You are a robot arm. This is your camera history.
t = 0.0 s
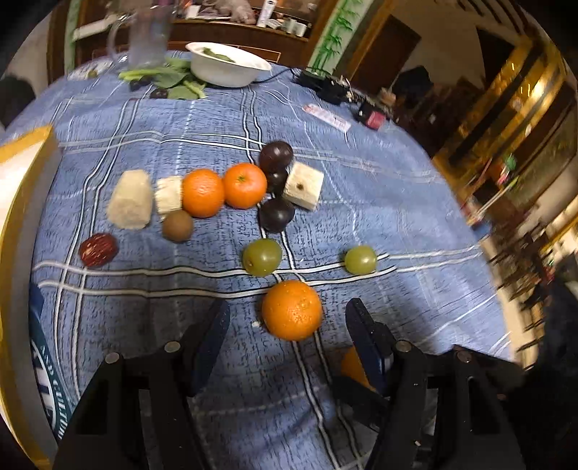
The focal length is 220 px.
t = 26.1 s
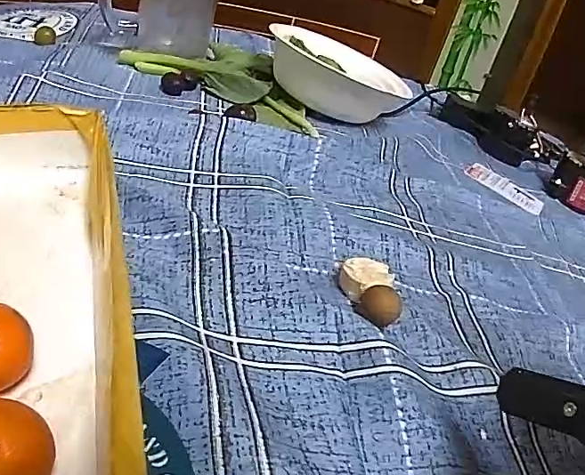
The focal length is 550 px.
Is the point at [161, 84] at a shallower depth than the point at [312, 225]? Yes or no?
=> no
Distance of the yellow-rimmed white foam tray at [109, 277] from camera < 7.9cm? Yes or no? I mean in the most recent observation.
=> no
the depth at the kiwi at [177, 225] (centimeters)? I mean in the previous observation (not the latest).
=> 12.8cm
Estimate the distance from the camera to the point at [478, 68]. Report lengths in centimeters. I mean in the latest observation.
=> 140.2cm
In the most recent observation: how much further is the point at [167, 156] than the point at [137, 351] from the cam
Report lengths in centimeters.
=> 15.1cm
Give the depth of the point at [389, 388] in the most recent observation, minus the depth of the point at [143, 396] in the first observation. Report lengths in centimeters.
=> 15.8cm
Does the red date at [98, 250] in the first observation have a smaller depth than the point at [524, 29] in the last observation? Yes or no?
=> yes
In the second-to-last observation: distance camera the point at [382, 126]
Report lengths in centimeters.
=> 40.6cm
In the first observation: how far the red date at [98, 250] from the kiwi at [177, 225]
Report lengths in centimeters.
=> 5.8cm
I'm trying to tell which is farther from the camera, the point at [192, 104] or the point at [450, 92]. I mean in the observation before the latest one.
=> the point at [450, 92]
